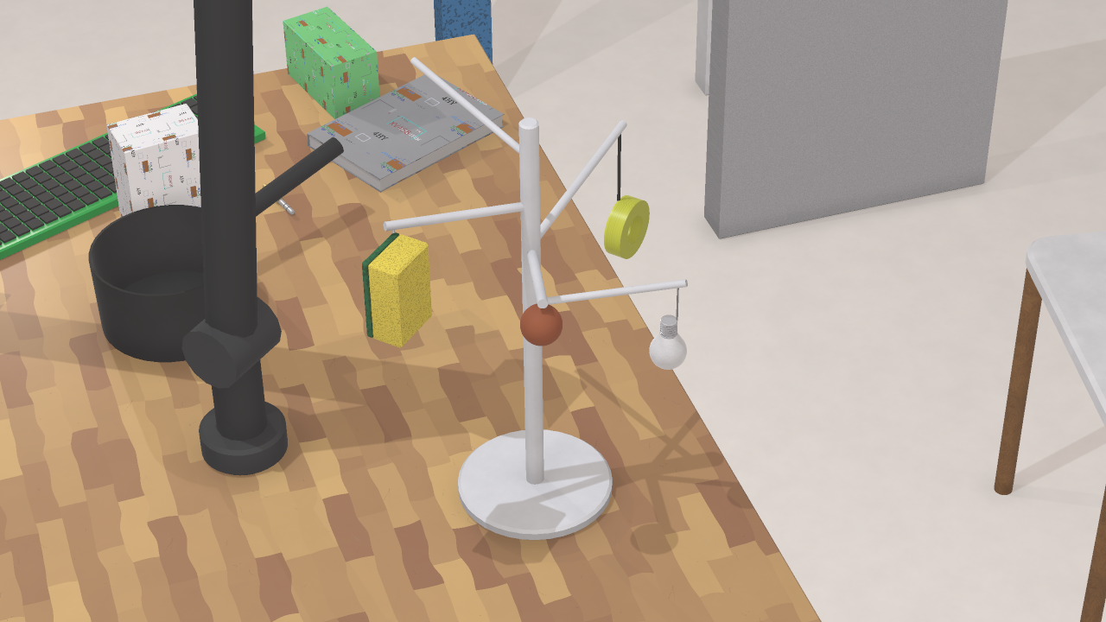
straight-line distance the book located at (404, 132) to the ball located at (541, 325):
0.81 metres
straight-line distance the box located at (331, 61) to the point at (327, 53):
0.02 metres
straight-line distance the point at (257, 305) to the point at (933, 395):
1.67 metres
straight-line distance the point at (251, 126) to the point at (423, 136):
0.72 metres
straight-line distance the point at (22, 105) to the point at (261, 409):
2.18 metres
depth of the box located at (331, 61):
2.91 metres
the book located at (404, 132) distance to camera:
2.89 metres
